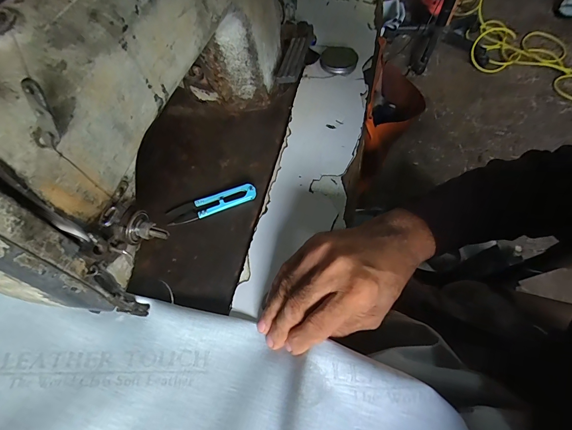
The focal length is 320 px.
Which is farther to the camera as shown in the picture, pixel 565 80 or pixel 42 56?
pixel 565 80

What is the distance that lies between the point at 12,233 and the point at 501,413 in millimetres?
393

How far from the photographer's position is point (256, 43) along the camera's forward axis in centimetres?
35.4

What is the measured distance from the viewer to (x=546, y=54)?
1.601 m

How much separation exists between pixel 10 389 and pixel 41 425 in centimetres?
4.5

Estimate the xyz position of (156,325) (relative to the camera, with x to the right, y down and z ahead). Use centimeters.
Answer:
(-12.0, 10.2, 29.2)

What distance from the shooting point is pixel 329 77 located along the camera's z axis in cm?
45.8

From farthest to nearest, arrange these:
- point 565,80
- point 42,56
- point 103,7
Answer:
point 565,80 → point 103,7 → point 42,56

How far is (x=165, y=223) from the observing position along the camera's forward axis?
352 millimetres

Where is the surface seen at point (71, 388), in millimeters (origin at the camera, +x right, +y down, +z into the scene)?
(-182, 147, 268)

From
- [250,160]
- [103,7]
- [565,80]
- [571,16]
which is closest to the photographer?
[103,7]

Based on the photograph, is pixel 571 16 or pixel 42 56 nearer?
pixel 42 56

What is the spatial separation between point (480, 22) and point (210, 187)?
2.016m

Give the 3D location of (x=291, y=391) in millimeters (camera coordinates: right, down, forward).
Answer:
(5, 139, 250)

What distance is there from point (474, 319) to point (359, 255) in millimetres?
347

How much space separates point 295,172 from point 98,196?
0.235 m

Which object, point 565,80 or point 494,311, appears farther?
point 565,80

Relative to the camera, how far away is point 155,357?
0.280m

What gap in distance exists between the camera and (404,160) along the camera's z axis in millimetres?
1358

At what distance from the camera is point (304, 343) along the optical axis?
0.245m

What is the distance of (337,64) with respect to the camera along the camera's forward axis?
452 millimetres

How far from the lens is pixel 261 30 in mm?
365

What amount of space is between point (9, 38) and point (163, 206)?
23.7 centimetres
